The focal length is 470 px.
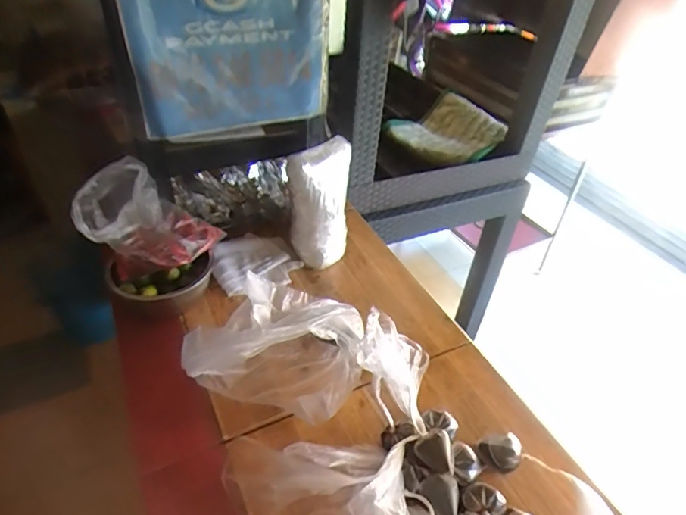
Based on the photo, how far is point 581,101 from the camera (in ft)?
4.855

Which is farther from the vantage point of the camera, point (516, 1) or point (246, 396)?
point (516, 1)

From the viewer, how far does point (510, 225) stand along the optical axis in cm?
136.3

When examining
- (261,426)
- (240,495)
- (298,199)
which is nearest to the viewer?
(240,495)

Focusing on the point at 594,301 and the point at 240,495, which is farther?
the point at 594,301

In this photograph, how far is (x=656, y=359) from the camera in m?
1.888

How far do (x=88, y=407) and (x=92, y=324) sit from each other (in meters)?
0.344

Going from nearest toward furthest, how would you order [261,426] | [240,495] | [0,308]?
[240,495] → [261,426] → [0,308]

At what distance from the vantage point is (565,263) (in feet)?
6.486

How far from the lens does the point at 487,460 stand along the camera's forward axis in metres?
0.580

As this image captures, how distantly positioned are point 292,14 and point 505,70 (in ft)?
3.433

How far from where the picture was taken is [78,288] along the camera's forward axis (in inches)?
55.18

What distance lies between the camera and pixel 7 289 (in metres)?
1.411

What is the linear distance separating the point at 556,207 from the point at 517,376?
30.88 inches

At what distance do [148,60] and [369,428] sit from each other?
53.9cm

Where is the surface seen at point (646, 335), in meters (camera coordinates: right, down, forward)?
(1.244, 0.318, 1.912)

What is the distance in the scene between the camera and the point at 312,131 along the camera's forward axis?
2.551ft

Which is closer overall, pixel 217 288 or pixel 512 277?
pixel 217 288

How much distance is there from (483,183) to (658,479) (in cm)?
146.2

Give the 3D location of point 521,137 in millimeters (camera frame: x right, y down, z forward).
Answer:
(466, -314, 1219)

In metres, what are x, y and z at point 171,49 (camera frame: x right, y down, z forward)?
(-0.224, -0.271, 0.609)

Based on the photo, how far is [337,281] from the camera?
83.2 centimetres

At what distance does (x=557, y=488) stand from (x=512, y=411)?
0.112m
